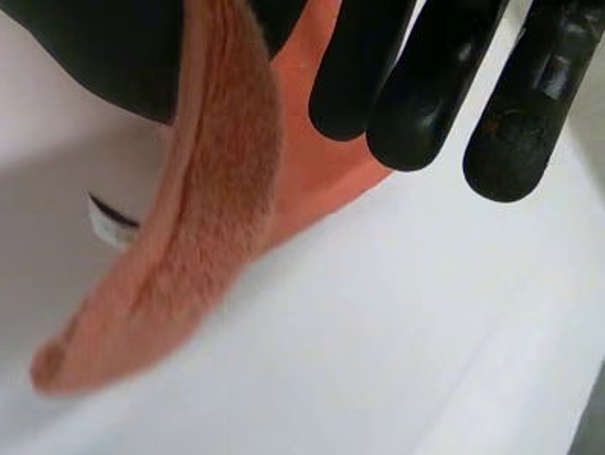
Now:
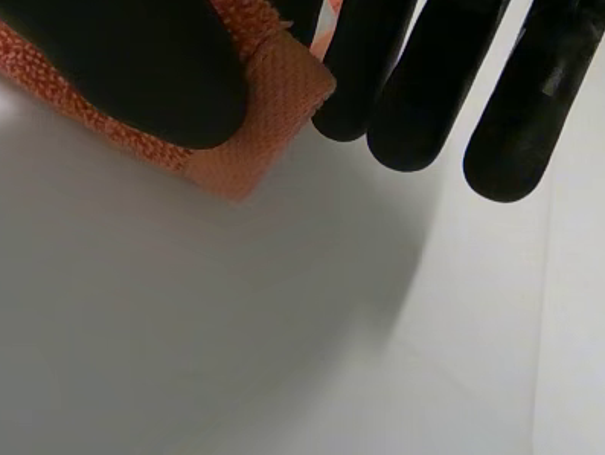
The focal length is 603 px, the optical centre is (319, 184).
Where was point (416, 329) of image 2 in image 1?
[339, 443]
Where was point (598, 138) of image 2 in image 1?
[527, 337]
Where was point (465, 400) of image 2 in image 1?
out of view
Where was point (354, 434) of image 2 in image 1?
out of view
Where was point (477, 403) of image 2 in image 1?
out of view
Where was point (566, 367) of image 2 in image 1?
out of view
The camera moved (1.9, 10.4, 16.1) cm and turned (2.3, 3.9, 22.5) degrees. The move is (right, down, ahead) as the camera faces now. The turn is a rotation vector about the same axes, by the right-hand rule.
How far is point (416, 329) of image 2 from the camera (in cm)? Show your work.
In image 1: (339, 443)
Lens distortion: small
With the camera's turn undone = (339, 443) rotated by (-2.3, -3.9, -22.5) degrees = (403, 450)
Parallax in y = 450 - 329 = 121 px
Pixels from centre = 450 - 184 = 266 px
Depth = (focal length * move down - pixels from centre * move ahead) / parallax = (603 * 10.4 - 266 * 16.1) / 121 = (6271.2 - 4282.6) / 121 = 1988.6 / 121 = 16.4 cm
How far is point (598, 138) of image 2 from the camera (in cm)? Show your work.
In image 1: (527, 337)
Lens distortion: small
With the camera's turn undone = (527, 337) rotated by (-2.3, -3.9, -22.5) degrees = (531, 276)
Parallax in y = 276 - 138 = 138 px
Pixels from centre = 276 - 184 = 92 px
Depth = (focal length * move down - pixels from centre * move ahead) / parallax = (603 * 10.4 - 92 * 16.1) / 138 = (6271.2 - 1481.2) / 138 = 4790 / 138 = 34.7 cm
